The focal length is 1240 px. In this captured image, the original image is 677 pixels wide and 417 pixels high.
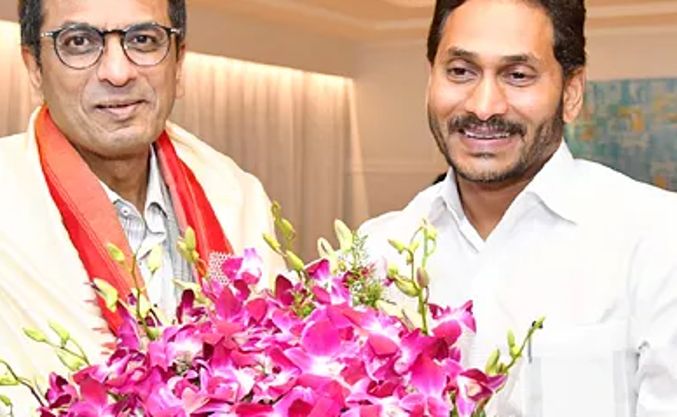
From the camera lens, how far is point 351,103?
9786 millimetres

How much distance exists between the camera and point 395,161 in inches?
376

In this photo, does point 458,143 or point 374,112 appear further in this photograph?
point 374,112

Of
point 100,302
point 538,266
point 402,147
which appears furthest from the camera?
point 402,147

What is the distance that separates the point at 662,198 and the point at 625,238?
8cm

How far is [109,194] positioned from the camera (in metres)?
1.75

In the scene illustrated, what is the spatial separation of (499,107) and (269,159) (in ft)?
23.5

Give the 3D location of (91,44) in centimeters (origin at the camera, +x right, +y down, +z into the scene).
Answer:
(-33, -22, 166)

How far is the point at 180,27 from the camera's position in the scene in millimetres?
1771

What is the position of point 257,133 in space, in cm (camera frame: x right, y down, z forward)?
(-57, -52, 865)

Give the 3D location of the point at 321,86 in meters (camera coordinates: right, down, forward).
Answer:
(-0.13, -0.93, 9.46)

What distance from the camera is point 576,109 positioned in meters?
1.84

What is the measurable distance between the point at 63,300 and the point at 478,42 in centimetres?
65

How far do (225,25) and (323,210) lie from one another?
6.08 feet

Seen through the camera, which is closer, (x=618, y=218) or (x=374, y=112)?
(x=618, y=218)

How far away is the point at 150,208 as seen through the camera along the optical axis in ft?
6.00

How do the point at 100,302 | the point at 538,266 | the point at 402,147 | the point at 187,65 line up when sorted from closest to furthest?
the point at 100,302
the point at 538,266
the point at 187,65
the point at 402,147

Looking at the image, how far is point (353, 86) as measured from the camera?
32.0 feet

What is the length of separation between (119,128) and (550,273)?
625 millimetres

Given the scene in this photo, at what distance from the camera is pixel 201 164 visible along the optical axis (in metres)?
1.93

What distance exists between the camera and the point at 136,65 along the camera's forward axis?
166 cm

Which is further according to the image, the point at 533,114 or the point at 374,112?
the point at 374,112

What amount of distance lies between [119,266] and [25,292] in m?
0.12
